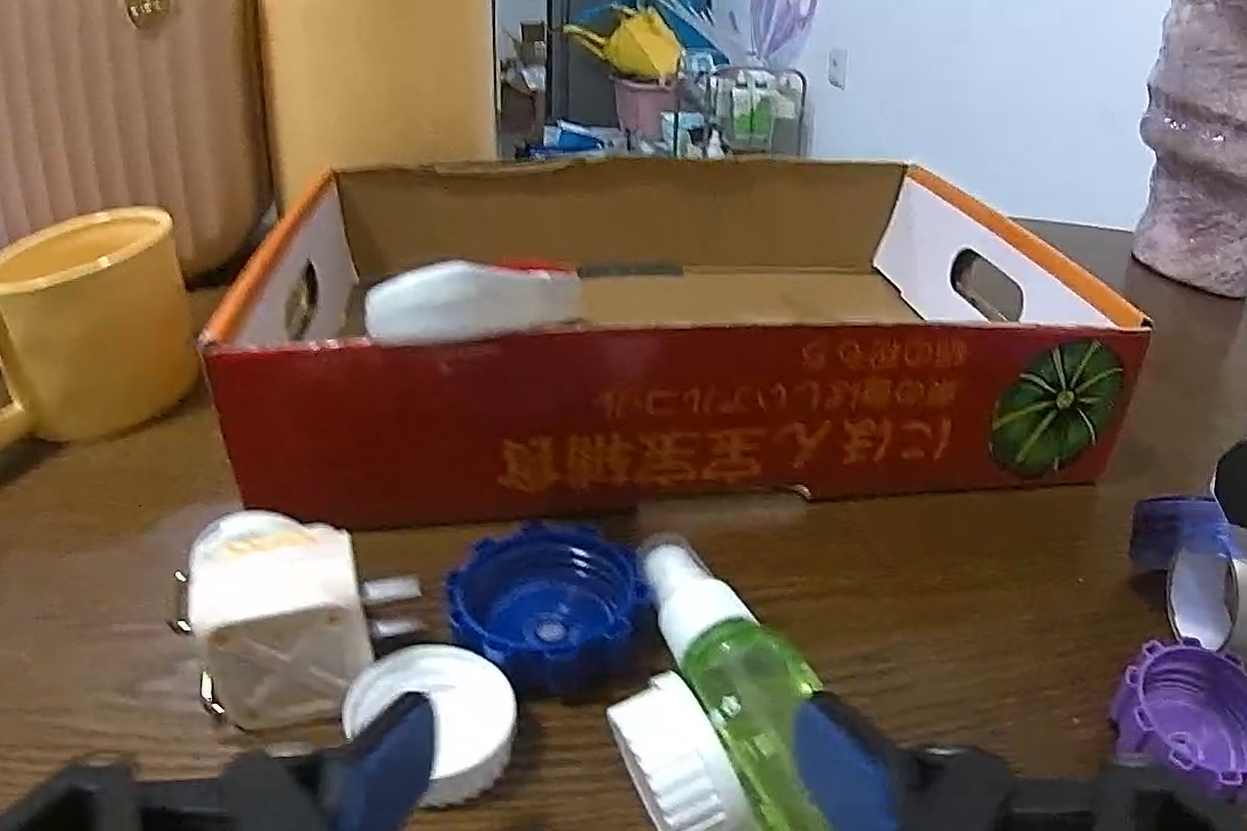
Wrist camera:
Drag the cardboard box at column 828, row 330 horizontally toward the nearest side edge of the frame. Which of its sides is at the front, right or left?
Answer: right
The cardboard box at column 828, row 330 sits toward which compass direction, west or east, if this photo was taken with the camera level and looking south?
Answer: west
Reading the image from its right edge, does the blue cap at column 554, row 604 come later than the purple cap at column 1191, row 713?
Answer: yes
Someone sharing the camera's viewpoint is told to glance toward the purple cap at column 1191, row 713. With 12 o'clock straight ahead, should they glance nearer 3 o'clock or 9 o'clock?
Answer: 3 o'clock
